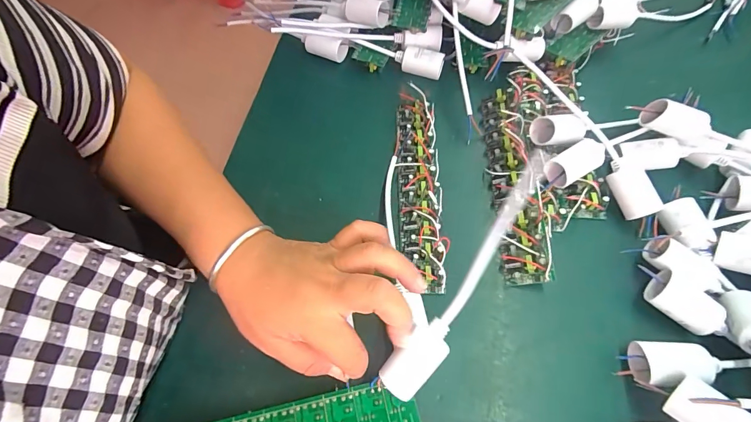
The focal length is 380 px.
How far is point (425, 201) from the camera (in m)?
0.342
